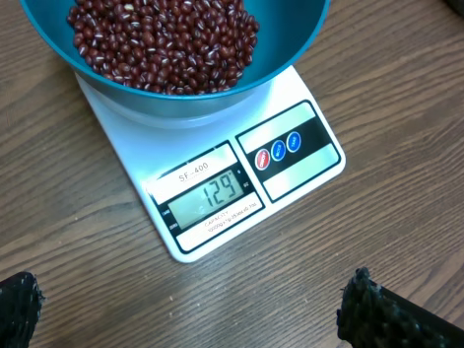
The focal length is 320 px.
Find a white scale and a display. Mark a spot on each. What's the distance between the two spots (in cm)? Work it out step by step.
White scale: at (222, 167), depth ≈ 22.7 cm
Display: at (205, 200), depth ≈ 22.3 cm
Difference across the image ≈ 2.6 cm
Depth difference = 22.7 - 22.3 = 0.4 cm
Distance = √(difference across the image² + depth difference²) = √(2.6² + 0.4²) = 2.6 cm
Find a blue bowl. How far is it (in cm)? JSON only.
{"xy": [290, 19], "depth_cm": 20.3}
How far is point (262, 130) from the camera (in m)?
0.236
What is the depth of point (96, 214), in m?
0.230
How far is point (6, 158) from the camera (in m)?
0.232
